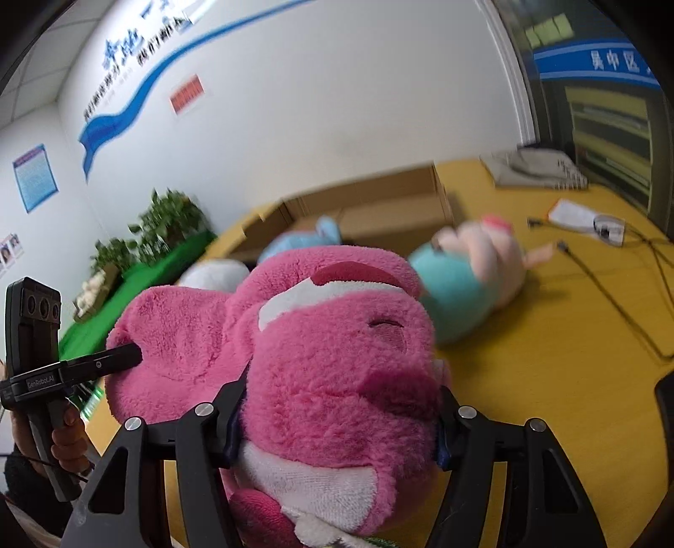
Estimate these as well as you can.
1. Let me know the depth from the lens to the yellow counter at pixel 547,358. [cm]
19.1
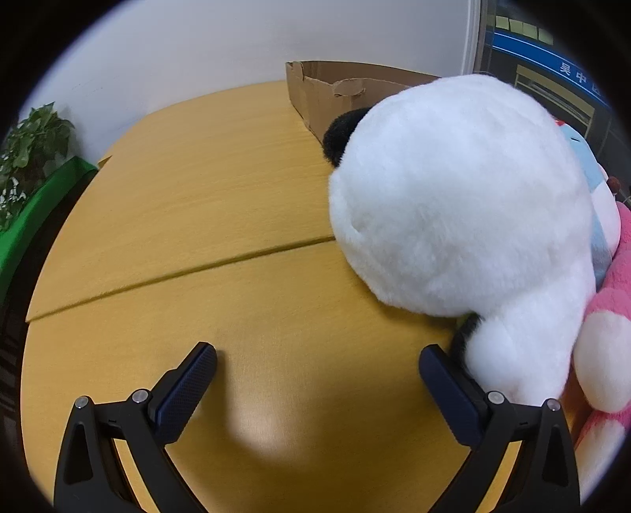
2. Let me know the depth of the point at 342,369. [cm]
11.7
